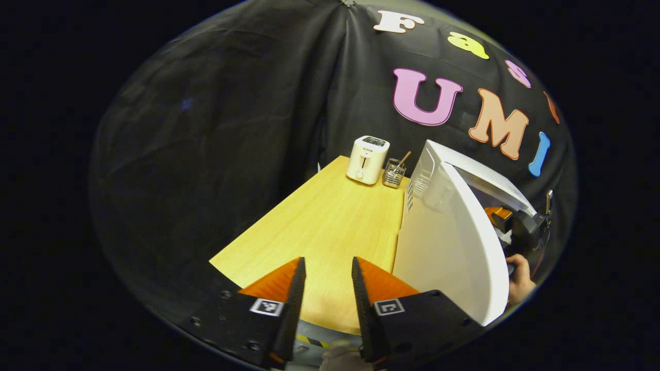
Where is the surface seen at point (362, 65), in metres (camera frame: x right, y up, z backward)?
(0.163, 0.692, -0.583)

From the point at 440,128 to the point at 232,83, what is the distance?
2.610 feet

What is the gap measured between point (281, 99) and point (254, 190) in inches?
14.01

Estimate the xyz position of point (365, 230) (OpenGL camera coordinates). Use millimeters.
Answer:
(93, -123, -409)

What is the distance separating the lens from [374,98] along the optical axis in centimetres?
66.1

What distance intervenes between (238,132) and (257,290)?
43.4cm

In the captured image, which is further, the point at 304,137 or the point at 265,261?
the point at 304,137

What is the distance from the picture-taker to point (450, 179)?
216mm

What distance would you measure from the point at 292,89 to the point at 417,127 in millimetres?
565

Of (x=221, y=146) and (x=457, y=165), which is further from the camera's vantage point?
(x=221, y=146)

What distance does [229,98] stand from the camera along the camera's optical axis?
0.970ft

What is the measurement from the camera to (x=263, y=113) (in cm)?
41.8

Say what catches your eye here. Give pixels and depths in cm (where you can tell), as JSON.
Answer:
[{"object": "door", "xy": [454, 248]}, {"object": "small wire holder", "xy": [394, 172]}, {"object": "toaster", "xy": [367, 159], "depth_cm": 56.3}]

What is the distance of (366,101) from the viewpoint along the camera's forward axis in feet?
2.241

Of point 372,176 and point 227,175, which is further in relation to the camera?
point 372,176

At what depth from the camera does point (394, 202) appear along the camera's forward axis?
0.544 m

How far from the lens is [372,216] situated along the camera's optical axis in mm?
462

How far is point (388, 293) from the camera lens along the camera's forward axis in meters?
0.074
